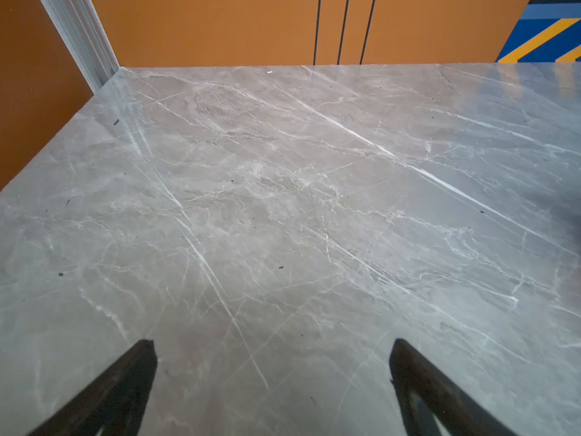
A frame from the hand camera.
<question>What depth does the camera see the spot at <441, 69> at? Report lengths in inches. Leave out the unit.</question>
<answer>15.2</answer>
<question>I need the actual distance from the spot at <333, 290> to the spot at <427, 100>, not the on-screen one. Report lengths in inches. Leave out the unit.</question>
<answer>11.3</answer>
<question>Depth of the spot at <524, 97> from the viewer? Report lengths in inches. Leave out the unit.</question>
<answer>13.2</answer>
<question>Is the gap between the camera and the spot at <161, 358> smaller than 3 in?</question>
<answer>Nope</answer>
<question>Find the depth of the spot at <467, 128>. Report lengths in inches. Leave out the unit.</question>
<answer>11.5</answer>
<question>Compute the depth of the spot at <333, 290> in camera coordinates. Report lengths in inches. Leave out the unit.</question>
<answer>6.8</answer>
